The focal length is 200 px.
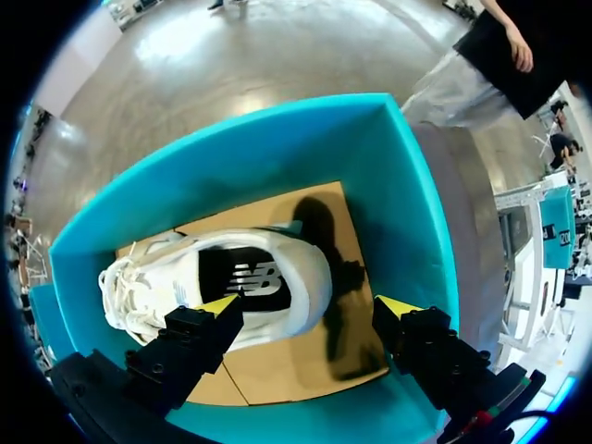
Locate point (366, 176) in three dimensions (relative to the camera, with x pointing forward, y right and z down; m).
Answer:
(0.146, 0.046, -0.040)

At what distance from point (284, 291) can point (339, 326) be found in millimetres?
98

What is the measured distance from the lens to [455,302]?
0.080m

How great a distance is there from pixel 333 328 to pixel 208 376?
196mm

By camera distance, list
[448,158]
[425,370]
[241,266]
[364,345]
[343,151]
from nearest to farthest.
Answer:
[425,370]
[343,151]
[241,266]
[364,345]
[448,158]

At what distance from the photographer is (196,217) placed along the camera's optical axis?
0.197 metres

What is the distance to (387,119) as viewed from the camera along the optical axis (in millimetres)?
91

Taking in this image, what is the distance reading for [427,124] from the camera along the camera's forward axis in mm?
244

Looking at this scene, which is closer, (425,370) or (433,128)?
(425,370)

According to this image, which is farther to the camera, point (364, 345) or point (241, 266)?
point (364, 345)

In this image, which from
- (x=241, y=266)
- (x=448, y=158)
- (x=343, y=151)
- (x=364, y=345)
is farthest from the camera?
(x=448, y=158)

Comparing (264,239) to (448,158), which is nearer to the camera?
(264,239)

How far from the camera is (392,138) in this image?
0.094 metres

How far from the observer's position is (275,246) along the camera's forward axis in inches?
4.23

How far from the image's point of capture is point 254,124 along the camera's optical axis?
8.1 centimetres

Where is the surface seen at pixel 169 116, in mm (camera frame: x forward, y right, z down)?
(492, -513, -410)

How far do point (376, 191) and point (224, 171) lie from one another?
10.9cm

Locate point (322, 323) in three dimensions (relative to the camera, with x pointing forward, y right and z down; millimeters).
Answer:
(206, 16, 111)

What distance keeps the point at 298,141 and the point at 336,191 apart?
115mm

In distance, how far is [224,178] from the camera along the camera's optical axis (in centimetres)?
12.6

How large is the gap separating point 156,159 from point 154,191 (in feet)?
0.121

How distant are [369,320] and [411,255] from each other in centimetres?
13.5

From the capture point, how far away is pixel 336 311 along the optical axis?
0.683 ft
